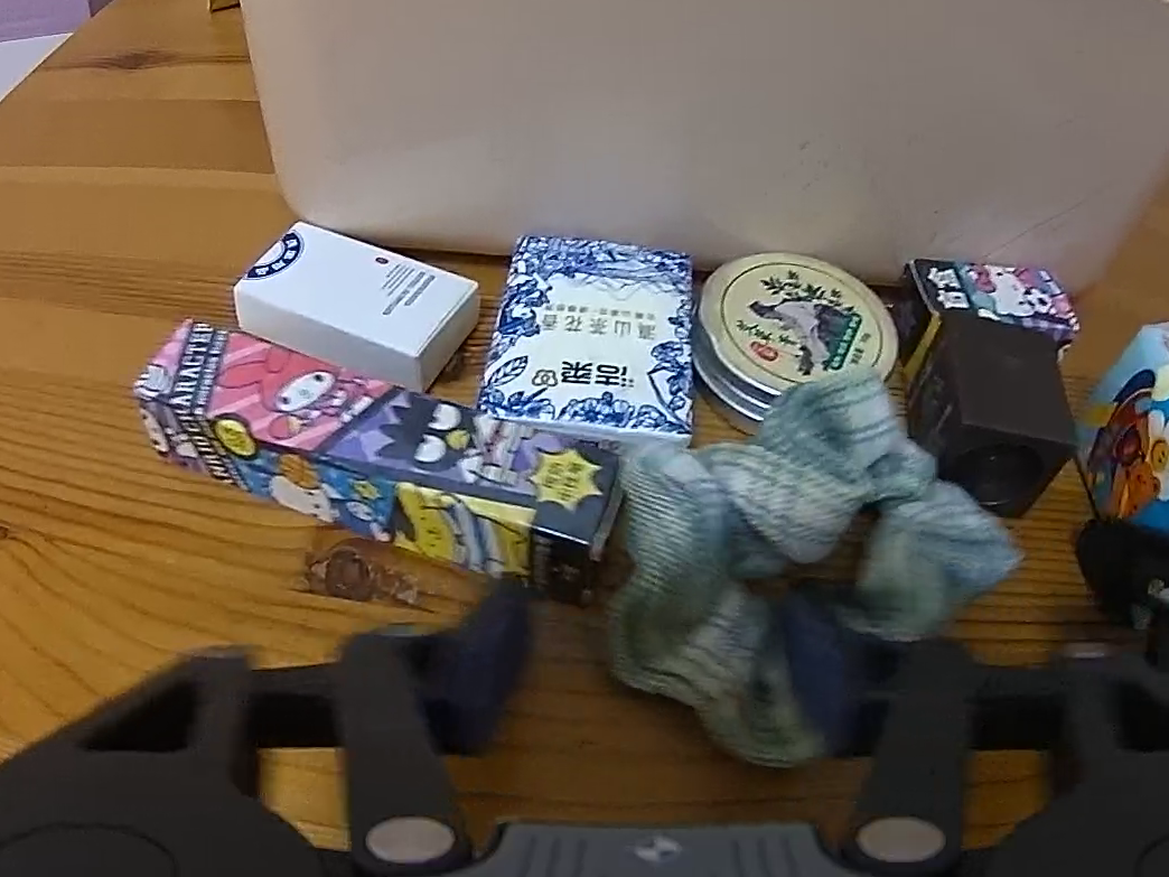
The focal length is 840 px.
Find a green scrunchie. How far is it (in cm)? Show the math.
Position in the image: (772, 535)
Edge pixels: (637, 689), (904, 429)
Size in the image = √((904 − 637)² + (689 − 429)²) = 373 px
Real size ≈ 7.1 cm
Depth = focal length × real size / size in the image = 840 × 7.1 / 373 = 16.0 cm
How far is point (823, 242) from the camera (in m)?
0.222
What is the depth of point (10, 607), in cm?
14.4
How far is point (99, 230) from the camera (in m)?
0.226
